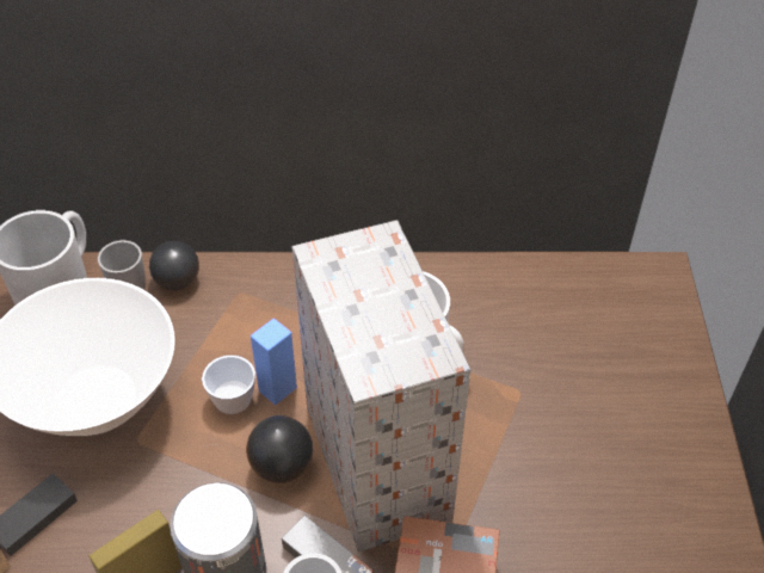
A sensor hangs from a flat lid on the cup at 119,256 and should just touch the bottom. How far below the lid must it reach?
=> 1.7 in
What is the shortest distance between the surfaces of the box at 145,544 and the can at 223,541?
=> 0.2 in
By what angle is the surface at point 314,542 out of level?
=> 0 degrees
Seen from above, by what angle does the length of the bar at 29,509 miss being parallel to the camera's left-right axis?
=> 48 degrees
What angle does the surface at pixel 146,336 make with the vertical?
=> 31 degrees
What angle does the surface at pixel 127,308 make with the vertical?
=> 28 degrees
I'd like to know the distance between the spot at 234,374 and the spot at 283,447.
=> 5.6 in
